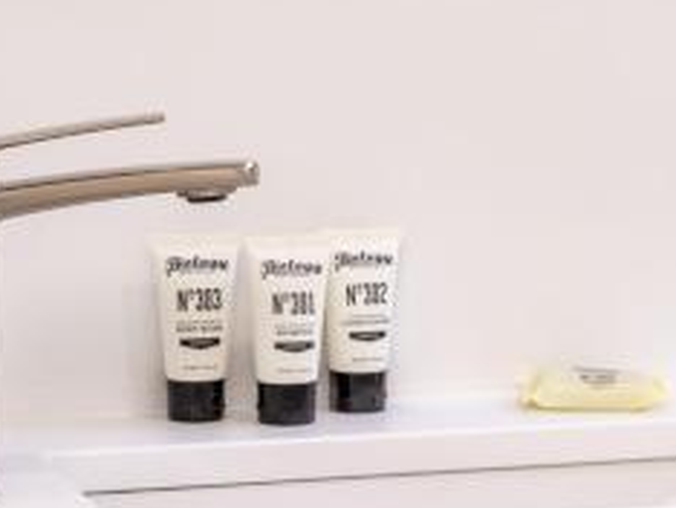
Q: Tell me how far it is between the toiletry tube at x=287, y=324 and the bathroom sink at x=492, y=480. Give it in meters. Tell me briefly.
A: Straight line: 0.12 m.
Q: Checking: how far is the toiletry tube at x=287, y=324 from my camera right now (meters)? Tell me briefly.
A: Close to 1.55 m.
